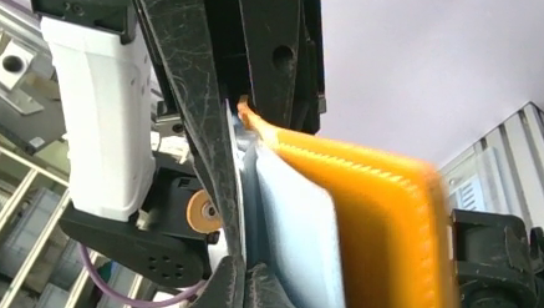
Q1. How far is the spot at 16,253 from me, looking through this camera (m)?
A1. 3.870 m.

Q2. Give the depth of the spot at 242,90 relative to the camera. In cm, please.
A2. 20.1 cm.

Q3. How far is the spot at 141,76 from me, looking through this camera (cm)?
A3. 35.1 cm.

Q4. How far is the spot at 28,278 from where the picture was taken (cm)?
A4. 378.0 cm.

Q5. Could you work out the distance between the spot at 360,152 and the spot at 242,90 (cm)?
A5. 9.7 cm.

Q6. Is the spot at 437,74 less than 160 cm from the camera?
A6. Yes.

